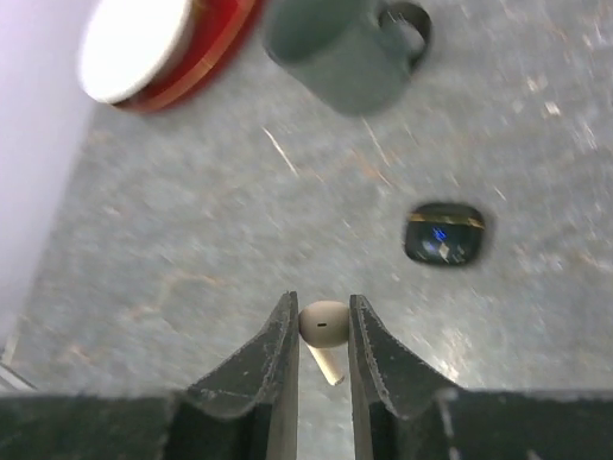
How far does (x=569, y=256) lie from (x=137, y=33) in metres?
0.56

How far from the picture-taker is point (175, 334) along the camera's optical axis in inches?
17.72

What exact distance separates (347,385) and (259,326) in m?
0.10

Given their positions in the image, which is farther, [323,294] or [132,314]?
[132,314]

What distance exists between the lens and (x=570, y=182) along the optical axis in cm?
28.2

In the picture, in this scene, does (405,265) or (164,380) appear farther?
(164,380)

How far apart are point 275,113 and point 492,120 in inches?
8.29

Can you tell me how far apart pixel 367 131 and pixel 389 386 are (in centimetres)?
32.8

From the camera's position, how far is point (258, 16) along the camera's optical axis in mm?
501

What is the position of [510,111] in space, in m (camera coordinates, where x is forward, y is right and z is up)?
(0.318, 0.142, 0.083)

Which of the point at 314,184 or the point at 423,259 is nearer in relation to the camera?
the point at 423,259

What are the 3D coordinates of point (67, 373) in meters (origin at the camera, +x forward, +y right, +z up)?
(0.534, -0.271, -0.163)

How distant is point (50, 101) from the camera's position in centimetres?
69.6

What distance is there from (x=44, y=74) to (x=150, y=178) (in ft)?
0.96

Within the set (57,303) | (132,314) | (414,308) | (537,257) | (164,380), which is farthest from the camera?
(57,303)

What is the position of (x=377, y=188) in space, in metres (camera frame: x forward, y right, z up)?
(0.364, 0.056, 0.032)

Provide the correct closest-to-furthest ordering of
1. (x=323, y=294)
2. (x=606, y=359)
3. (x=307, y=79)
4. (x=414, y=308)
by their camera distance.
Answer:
(x=606, y=359) → (x=414, y=308) → (x=307, y=79) → (x=323, y=294)

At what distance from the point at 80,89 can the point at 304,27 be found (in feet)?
1.61

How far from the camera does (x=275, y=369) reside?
88mm

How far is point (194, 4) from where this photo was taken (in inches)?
20.76

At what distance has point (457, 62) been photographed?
353 millimetres

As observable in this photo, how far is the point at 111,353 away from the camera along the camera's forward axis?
19.60 inches

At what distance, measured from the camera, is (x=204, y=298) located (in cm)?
44.0
